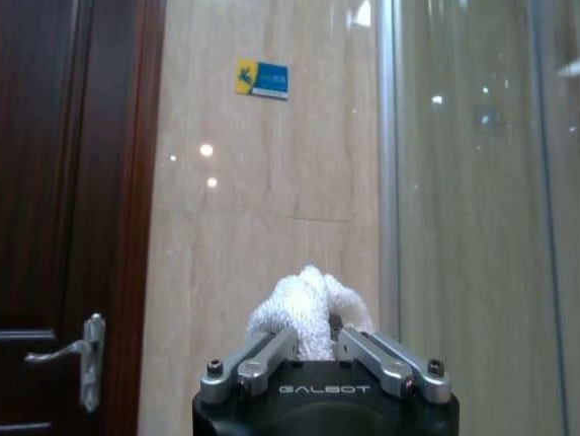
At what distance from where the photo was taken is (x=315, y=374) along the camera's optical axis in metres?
0.14

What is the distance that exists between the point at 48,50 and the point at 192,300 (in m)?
0.56

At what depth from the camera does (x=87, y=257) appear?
72.8 centimetres

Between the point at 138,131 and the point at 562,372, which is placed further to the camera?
the point at 138,131

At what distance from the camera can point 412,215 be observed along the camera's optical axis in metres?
0.74

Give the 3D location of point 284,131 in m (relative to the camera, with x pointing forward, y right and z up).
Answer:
(0.752, -0.011, 0.148)

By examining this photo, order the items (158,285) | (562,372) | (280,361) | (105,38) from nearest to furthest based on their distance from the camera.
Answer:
(280,361) < (562,372) < (158,285) < (105,38)

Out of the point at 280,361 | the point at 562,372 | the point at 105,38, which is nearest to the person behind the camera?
the point at 280,361

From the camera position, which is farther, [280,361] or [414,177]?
[414,177]

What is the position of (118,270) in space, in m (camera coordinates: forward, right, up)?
(0.639, -0.330, -0.075)

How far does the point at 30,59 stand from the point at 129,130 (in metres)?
0.30

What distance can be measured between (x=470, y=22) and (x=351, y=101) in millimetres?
276

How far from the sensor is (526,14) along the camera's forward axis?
1.465 feet

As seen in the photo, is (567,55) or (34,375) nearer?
(567,55)

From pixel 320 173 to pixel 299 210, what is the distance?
3.26 inches

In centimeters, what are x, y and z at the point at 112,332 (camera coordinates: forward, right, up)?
(62.5, -33.4, -16.1)

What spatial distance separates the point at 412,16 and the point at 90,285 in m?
0.88

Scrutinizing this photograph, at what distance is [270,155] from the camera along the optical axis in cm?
73.8

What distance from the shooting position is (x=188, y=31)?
0.73m

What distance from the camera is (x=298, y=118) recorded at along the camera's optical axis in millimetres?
762

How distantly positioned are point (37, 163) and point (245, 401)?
82.3cm

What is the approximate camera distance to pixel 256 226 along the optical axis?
0.71 m

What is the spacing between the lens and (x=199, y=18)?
743 mm
